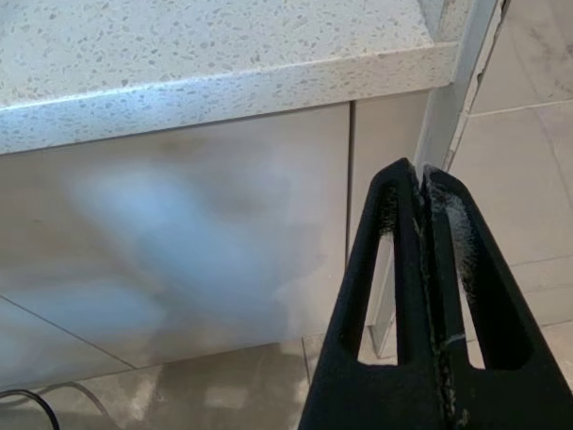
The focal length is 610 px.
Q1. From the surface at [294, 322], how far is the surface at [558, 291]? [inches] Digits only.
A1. 15.1

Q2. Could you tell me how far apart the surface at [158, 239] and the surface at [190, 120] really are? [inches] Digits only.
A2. 9.0

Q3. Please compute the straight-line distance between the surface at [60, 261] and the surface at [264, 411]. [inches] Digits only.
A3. 22.5

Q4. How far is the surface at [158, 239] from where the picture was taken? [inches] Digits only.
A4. 21.3

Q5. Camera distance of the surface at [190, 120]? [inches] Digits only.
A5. 13.0

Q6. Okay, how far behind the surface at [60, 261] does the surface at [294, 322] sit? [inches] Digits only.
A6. 14.2

